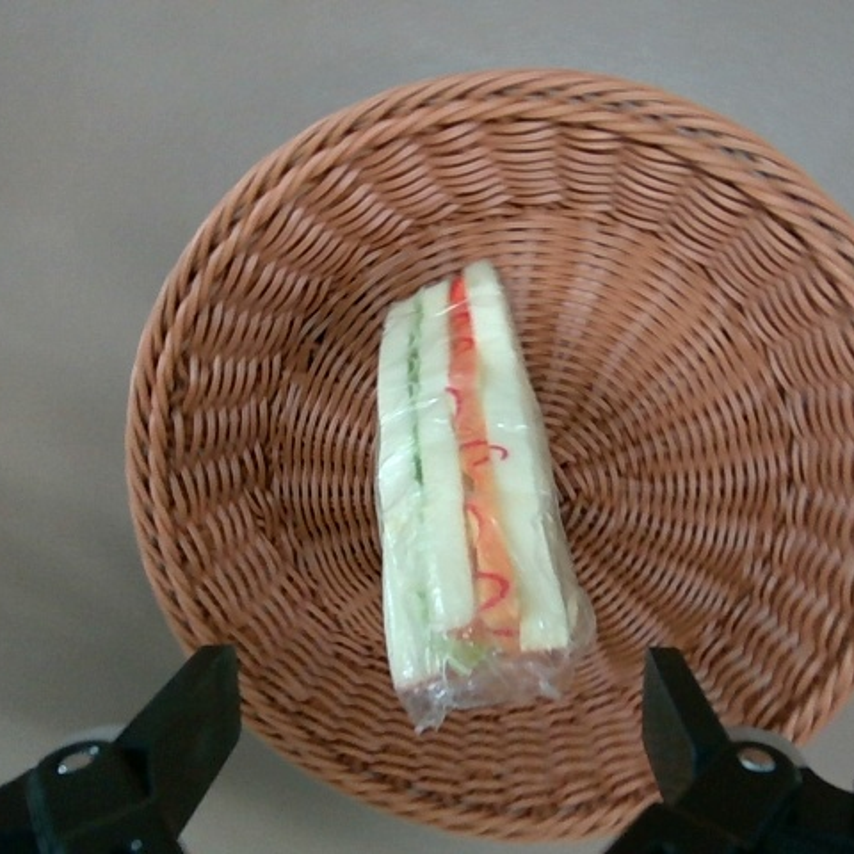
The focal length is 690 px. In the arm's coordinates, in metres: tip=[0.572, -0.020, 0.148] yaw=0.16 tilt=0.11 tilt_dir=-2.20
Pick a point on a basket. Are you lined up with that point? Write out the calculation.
Basket: at (725, 360)
Going straight down, the gripper lands at: (456, 619)
Offset right in the image ≈ 0.093 m
Offset up in the image ≈ 0.053 m
Image right, in the arm's axes = (cos(yaw), sin(yaw)) = (cos(0.16), sin(0.16)) = (0.987, 0.159)
Image up, in the arm's axes = (-sin(yaw), cos(yaw)) = (-0.159, 0.987)
Move = offset right × image right + offset up × image up = 0.093 × (0.987, 0.159) + 0.053 × (-0.159, 0.987) = (0.083, 0.067) m
New position = tip + move = (0.572, -0.020) + (0.083, 0.067) = (0.655, 0.047) m
Distance to move = √(0.083² + 0.067²) = 0.107 m
Lined up (within 0.02 m)? 0.107 ≥ 0.02, so no
